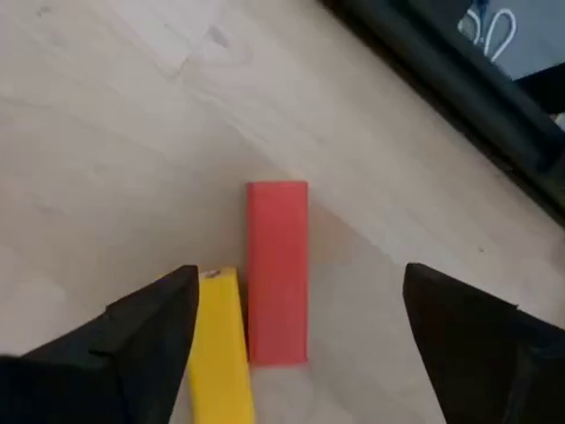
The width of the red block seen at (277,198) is 2.3cm.
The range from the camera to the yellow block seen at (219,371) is 14.6cm.
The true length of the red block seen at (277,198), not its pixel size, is 7.0cm.
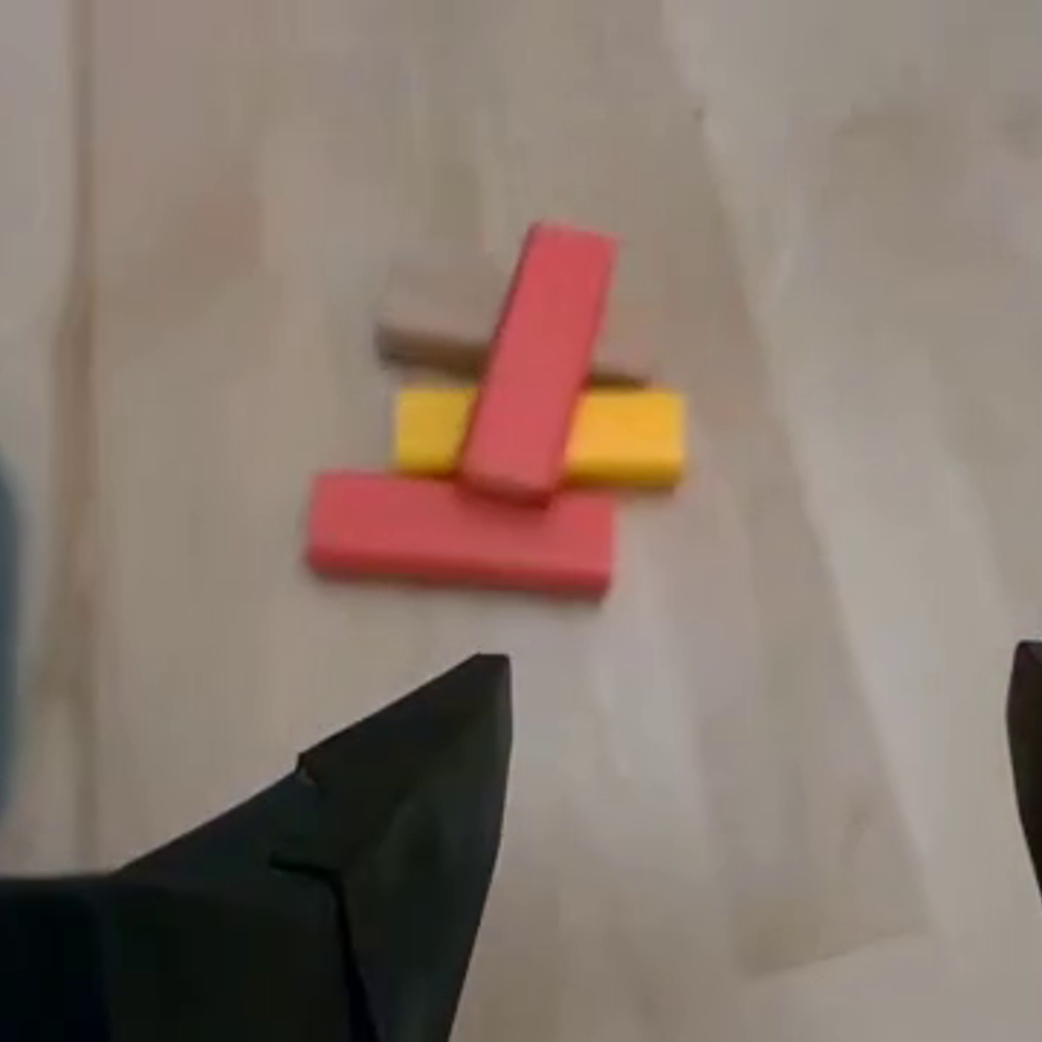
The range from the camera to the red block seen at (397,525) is 22.8cm.
